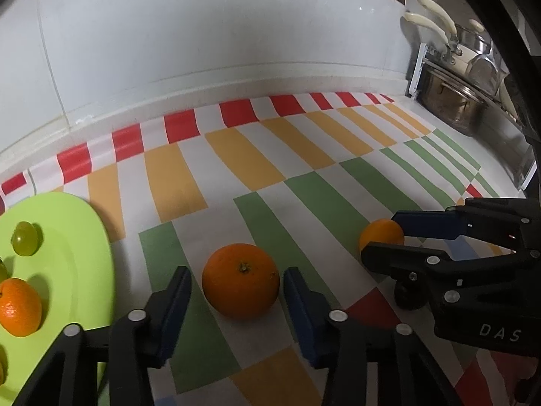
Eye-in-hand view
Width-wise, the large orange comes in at 0.040 m.
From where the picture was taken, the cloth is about 0.209 m away.
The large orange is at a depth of 0.106 m.
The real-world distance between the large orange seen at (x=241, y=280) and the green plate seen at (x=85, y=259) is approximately 0.106 m.
